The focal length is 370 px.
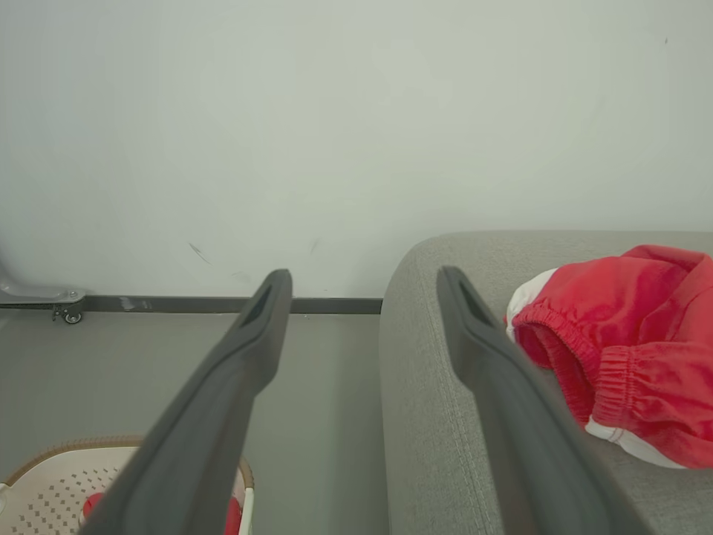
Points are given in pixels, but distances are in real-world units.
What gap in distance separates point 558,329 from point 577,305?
2.8 centimetres

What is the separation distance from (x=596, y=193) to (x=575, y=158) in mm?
96

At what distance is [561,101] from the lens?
648 millimetres

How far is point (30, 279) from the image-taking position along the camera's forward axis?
2.791ft

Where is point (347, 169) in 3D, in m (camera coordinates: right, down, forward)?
(-0.019, -0.191, 0.720)

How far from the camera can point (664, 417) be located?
18.8 cm

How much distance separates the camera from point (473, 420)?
28.4 centimetres

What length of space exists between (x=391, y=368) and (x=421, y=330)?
81 millimetres

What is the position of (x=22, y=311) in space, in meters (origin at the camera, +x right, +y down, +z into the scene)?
(-0.848, 0.113, 0.883)

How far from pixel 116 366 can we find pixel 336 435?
496mm

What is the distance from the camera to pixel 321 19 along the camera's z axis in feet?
1.914

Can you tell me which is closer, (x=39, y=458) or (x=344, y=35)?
(x=39, y=458)

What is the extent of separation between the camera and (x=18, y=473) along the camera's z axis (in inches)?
16.04

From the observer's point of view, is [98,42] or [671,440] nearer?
[671,440]

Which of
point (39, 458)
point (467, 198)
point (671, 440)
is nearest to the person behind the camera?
point (671, 440)

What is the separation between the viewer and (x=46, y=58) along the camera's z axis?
1.992 feet

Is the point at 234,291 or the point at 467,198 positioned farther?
the point at 234,291

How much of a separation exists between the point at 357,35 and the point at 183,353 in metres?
0.714

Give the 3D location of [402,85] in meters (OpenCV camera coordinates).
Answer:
(0.080, -0.316, 0.637)

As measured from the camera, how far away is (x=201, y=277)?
0.860m

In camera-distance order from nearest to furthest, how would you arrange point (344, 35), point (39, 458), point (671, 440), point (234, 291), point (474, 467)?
point (671, 440) → point (474, 467) → point (39, 458) → point (344, 35) → point (234, 291)

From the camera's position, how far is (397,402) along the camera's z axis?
39.2 cm

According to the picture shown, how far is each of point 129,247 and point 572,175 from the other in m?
0.951
